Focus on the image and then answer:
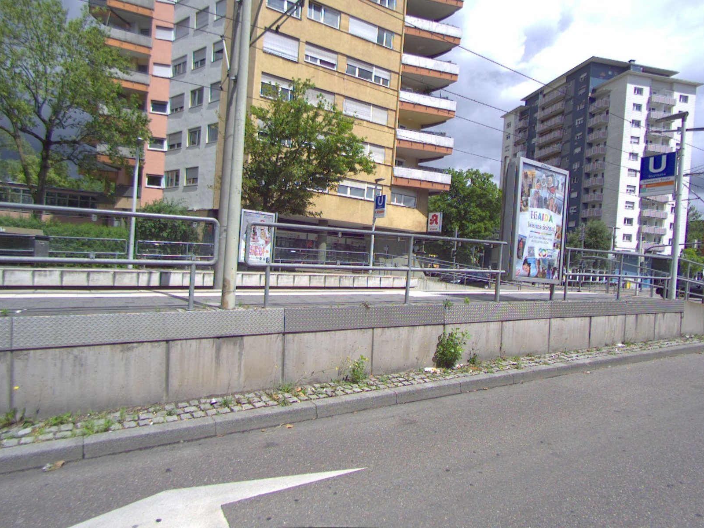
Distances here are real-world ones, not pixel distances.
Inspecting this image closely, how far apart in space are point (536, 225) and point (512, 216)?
0.67 m

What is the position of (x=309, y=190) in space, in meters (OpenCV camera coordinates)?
(-2.50, -4.08, 24.98)

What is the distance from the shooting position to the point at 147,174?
1461 inches

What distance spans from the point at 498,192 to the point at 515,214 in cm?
45

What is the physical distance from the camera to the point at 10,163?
3179 centimetres

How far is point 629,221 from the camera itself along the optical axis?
79.1 metres

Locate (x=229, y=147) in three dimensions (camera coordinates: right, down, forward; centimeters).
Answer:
(-126, -115, 441)

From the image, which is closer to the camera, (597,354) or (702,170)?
(597,354)

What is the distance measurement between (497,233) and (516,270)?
66cm

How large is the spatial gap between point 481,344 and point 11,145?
35.0 metres

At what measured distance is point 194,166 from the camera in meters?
30.8

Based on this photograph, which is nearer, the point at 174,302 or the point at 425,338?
the point at 174,302

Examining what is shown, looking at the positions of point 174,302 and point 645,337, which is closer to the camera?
point 174,302

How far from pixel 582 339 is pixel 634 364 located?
0.93 m

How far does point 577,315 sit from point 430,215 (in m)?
27.2

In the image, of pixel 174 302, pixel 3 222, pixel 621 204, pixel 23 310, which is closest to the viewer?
pixel 23 310

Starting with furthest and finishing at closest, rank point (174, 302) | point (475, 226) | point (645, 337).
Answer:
point (475, 226), point (645, 337), point (174, 302)

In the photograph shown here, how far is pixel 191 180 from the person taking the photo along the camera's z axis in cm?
3089

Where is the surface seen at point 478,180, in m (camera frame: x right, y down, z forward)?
(12.47, -7.87, 43.35)

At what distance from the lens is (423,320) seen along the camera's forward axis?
580 centimetres

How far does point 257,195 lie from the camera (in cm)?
2776

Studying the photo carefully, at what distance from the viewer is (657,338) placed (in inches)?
358

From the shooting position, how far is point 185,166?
103ft
